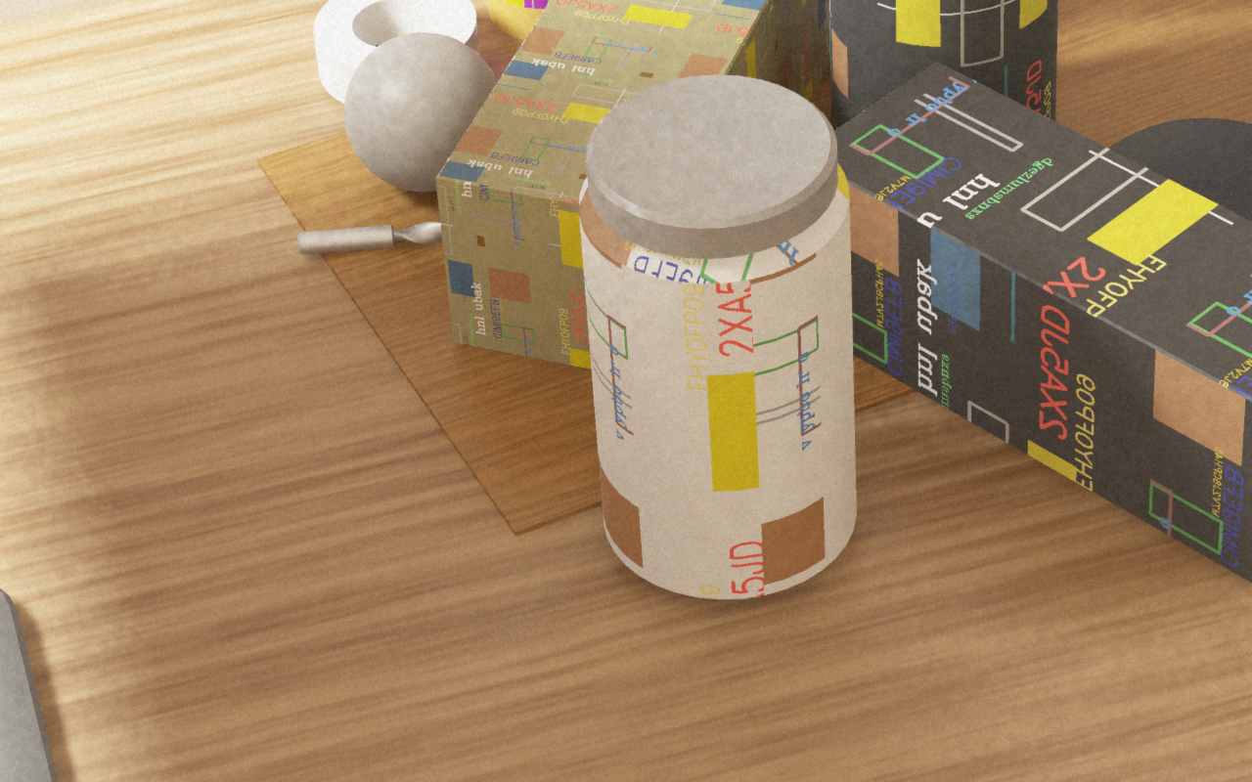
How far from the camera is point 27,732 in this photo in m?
1.214

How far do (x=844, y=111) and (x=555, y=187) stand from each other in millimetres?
138

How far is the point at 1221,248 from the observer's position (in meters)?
1.255

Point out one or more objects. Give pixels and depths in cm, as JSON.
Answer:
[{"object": "ball", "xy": [414, 106], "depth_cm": 138.3}, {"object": "jar", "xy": [721, 335], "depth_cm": 117.4}]

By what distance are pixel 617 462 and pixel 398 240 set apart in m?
0.202

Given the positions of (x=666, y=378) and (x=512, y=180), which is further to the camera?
(x=512, y=180)

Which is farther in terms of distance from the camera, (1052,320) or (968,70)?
(968,70)

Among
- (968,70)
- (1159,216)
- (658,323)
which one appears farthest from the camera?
(968,70)

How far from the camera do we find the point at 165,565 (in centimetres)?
128.3

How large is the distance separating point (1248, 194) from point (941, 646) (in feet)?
0.694

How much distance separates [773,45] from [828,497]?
8.64 inches

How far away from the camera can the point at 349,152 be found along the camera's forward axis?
1443mm

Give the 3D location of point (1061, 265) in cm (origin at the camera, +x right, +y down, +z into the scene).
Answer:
(13.8, -4.0, 125.3)

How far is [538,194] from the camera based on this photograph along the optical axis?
1299 mm

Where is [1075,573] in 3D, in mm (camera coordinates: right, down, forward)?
(142, 58, 1256)

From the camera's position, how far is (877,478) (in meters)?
1.296

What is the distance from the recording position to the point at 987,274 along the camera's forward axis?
1.263 meters

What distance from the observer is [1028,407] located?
1.283 metres
